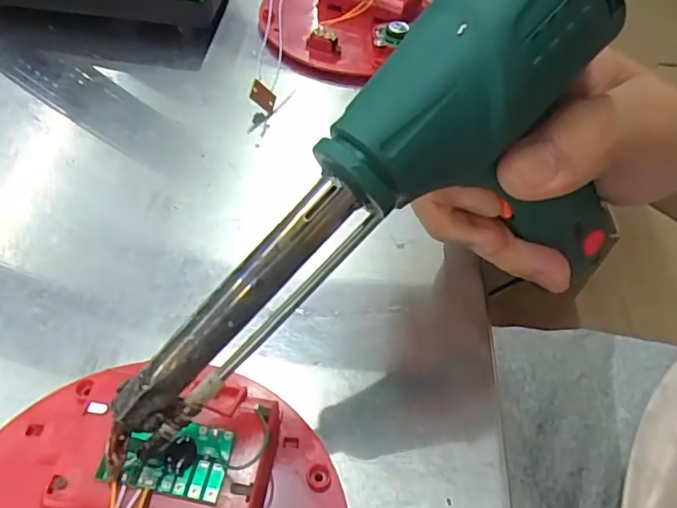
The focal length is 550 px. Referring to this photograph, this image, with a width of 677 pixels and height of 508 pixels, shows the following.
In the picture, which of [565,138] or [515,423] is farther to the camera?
[515,423]

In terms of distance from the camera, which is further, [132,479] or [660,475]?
[660,475]

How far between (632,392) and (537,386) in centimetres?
5.9

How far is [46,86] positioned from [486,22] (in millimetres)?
390

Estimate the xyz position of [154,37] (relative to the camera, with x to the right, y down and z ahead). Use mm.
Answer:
(-118, -139, 355)

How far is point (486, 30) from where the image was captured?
0.138m

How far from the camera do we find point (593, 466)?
319mm

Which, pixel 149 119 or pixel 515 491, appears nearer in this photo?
pixel 515 491

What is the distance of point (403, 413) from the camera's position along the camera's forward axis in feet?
0.926

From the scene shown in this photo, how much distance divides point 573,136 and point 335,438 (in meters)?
0.192

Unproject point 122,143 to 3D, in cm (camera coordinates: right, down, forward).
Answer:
(-17.7, -9.1, 45.6)

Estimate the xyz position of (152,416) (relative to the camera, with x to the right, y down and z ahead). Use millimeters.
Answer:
(-48, 42, 144)

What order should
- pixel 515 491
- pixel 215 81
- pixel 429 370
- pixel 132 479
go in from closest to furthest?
pixel 132 479, pixel 429 370, pixel 515 491, pixel 215 81

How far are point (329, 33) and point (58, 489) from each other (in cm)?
27.8

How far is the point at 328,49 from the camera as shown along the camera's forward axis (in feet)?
1.107

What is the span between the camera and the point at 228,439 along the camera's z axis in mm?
168

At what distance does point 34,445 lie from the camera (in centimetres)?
17.9

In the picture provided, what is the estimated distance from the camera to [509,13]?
13.8cm

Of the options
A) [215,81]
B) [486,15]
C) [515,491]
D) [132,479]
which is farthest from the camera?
[215,81]

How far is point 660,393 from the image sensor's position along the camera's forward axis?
348mm

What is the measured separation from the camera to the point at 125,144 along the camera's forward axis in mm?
457

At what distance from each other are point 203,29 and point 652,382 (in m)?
0.366
